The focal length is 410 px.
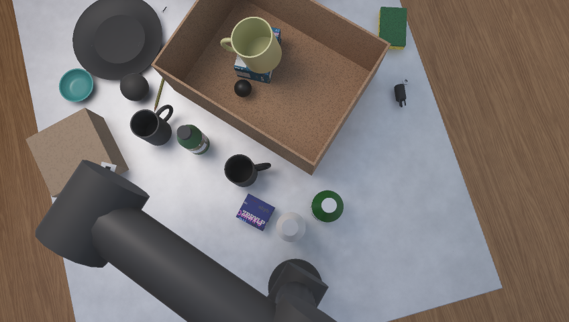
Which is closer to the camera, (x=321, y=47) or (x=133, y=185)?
(x=133, y=185)

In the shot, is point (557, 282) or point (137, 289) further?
point (557, 282)

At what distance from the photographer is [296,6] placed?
36.74 inches

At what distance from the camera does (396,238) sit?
0.960 meters

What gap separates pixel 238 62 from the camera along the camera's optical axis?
96.9cm

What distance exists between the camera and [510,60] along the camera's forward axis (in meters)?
1.982

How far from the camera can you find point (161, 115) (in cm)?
102.4

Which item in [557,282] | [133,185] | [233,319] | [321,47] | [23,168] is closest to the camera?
[233,319]

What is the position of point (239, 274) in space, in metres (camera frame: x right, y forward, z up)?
(-0.103, 0.960, -0.264)

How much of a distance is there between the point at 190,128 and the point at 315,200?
310 millimetres

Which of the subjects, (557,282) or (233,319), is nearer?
(233,319)

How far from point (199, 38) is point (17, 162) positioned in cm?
150.8

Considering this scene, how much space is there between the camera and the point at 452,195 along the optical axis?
3.183 ft

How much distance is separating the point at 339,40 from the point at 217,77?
0.311m

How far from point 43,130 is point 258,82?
50.2 cm

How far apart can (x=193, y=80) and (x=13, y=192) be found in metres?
1.458

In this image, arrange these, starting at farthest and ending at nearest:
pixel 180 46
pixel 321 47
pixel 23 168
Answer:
pixel 23 168 → pixel 321 47 → pixel 180 46

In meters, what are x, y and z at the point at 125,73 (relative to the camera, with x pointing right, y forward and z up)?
(-0.394, 1.028, 0.217)

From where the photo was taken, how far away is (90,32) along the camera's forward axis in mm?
1055

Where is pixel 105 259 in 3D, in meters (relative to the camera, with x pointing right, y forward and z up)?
(-0.221, 0.509, -0.122)

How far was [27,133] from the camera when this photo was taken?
2009 mm

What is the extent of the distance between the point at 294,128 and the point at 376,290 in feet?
1.385

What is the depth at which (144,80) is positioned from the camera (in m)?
0.991
